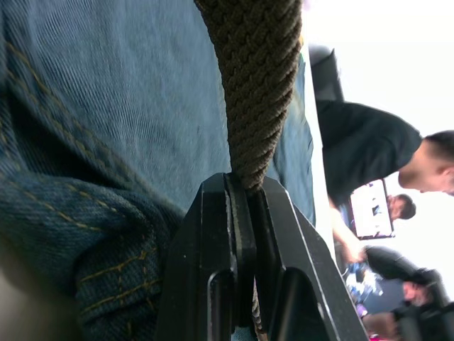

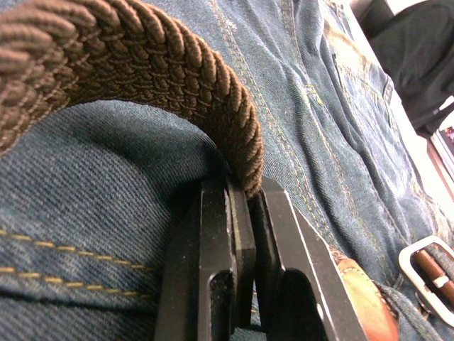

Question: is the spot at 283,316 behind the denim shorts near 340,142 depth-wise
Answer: No.

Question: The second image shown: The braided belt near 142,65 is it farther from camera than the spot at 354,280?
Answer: No.

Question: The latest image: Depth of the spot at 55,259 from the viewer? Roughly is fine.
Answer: As far as I can tell, the spot at 55,259 is 64 millimeters from the camera.

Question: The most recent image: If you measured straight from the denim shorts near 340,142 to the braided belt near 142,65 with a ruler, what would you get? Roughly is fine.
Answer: The segment joining the denim shorts near 340,142 and the braided belt near 142,65 has a length of 175 millimeters.

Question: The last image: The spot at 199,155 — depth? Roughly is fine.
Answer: The camera's distance to the spot at 199,155 comes out to 98 millimeters.

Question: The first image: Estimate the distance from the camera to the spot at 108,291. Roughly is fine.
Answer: The estimated depth of the spot at 108,291 from the camera is 70 millimeters.

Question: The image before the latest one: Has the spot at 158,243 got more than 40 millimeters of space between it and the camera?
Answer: Yes.

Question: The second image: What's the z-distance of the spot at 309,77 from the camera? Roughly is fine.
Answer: Relative to the camera, the spot at 309,77 sits at a depth of 227 millimeters.

